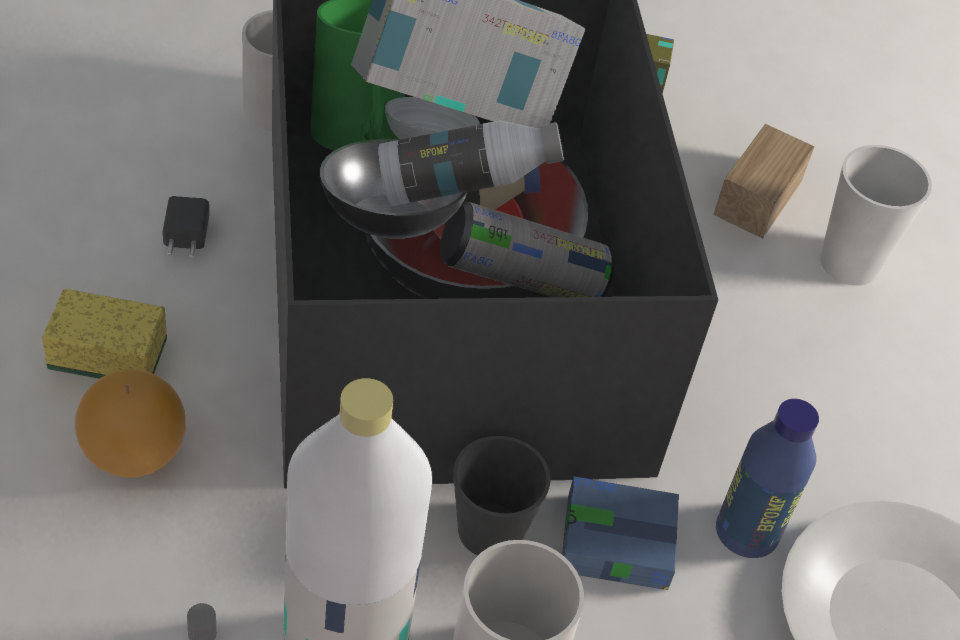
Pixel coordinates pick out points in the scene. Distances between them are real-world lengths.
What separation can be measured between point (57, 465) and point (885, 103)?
0.903 m

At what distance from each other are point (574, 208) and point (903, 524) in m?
0.383

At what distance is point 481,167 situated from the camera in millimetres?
1170

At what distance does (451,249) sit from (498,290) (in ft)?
0.240

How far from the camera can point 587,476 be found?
1244mm

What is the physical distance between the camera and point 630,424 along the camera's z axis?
1194 millimetres

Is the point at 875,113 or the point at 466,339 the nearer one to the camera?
the point at 466,339

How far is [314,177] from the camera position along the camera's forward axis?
4.688 feet

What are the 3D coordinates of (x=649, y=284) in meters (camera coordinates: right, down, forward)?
(0.137, -0.029, 1.257)

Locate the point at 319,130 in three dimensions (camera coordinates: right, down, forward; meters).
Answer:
(-0.137, -0.162, 1.329)

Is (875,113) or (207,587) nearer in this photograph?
(207,587)

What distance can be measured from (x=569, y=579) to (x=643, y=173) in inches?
14.49

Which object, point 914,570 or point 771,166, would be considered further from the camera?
point 771,166

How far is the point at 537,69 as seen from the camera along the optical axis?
1.229 m

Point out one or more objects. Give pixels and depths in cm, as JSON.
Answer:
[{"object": "bottle", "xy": [355, 523], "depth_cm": 91.3}, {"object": "charger", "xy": [185, 223], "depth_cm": 134.6}]

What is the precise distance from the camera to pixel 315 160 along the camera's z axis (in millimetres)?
1443

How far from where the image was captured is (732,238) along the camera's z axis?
1441mm

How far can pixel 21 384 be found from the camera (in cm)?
124.7
